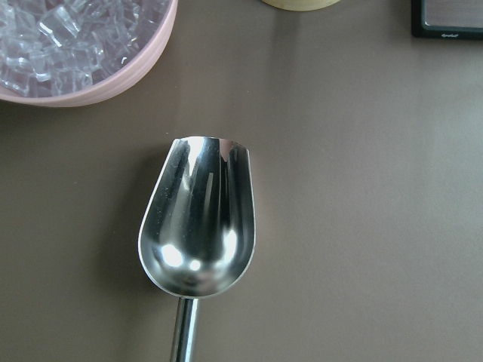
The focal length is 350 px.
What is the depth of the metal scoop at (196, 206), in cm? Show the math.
True size ≈ 16.1 cm
Edge pixels: (196, 136), (196, 318)
Size in the image = 318 - 136 = 182 px
Depth = focal length * true size / size in the image = 350 * 16.1 / 182 = 31.0 cm
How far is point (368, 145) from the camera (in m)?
0.34
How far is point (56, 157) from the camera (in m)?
0.34
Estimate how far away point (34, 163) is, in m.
0.34
